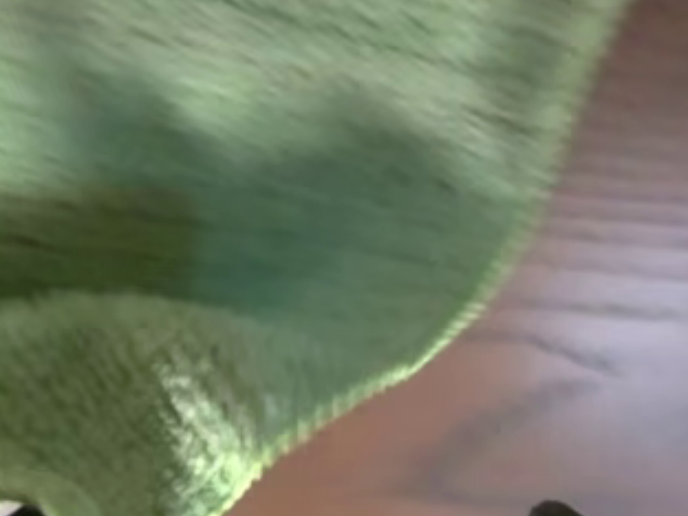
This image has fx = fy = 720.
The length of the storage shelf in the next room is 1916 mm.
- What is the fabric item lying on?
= It is lying on a brown, wood-like surface.
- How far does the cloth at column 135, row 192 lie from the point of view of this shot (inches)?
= 4.9
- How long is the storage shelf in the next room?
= 1916 mm
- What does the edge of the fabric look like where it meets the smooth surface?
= The edge has a lighter border with a ridged, stitched look.
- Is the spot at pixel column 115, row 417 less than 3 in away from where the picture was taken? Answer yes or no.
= No.
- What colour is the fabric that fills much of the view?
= Green
